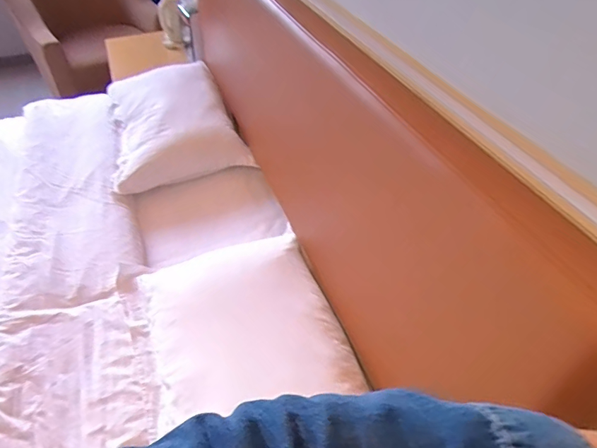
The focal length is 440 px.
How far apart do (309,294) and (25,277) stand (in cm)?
71.3

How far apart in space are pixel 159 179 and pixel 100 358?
64.1 centimetres

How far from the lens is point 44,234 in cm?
113.9

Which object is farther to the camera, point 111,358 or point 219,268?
point 219,268

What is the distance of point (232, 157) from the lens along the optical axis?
56.30 inches

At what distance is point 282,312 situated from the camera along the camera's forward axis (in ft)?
3.05

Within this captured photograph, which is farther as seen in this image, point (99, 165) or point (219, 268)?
point (99, 165)

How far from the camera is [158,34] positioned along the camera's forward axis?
2.10 meters

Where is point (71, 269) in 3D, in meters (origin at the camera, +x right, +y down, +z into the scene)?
(-0.570, 0.114, 1.058)

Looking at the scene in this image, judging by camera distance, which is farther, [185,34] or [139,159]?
[185,34]

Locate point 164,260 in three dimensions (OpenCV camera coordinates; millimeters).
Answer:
(-376, 102, 1202)

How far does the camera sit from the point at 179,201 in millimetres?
1368

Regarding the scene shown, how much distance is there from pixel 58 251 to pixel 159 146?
48.2 centimetres

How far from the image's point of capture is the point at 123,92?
1634 mm

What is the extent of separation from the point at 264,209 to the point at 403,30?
1.47 m

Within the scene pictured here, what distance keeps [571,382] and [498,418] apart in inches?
8.69

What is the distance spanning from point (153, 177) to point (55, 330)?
0.58 metres

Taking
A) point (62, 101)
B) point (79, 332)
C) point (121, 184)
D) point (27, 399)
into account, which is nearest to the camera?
point (27, 399)

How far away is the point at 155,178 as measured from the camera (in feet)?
4.51

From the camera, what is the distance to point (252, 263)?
999 mm

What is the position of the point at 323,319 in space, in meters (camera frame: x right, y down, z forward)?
(0.051, 0.200, 0.927)

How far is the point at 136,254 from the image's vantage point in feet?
3.82

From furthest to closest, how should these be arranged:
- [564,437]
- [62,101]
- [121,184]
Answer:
[62,101] → [121,184] → [564,437]
